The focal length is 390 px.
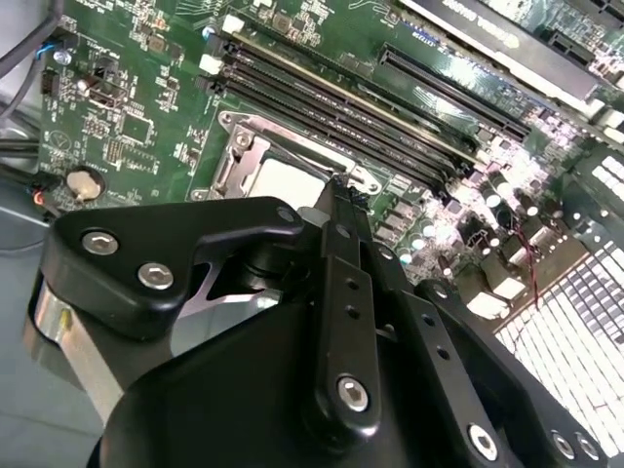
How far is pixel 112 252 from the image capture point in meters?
0.073

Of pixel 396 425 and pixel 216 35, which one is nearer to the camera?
pixel 396 425

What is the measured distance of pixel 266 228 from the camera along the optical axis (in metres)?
0.104

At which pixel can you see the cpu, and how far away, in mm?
[288, 181], 226 mm

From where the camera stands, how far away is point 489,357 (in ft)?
0.314

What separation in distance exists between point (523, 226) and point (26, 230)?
1.035 ft

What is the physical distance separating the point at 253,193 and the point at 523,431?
0.184 m

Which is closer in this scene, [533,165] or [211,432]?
[211,432]

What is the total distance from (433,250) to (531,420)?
0.188 meters

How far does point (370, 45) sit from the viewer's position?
0.618 ft

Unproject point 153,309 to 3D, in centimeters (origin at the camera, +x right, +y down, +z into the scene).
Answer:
(-2.8, 1.4, 6.8)

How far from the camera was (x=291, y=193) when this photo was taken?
23.1 centimetres

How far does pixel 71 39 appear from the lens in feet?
0.628

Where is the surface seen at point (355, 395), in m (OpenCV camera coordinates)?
(0.007, 0.027, 0.063)

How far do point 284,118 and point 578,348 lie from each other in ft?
0.639

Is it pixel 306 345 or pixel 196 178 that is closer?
pixel 306 345

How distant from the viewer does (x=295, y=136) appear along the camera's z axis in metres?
0.217

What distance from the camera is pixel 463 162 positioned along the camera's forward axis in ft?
0.689
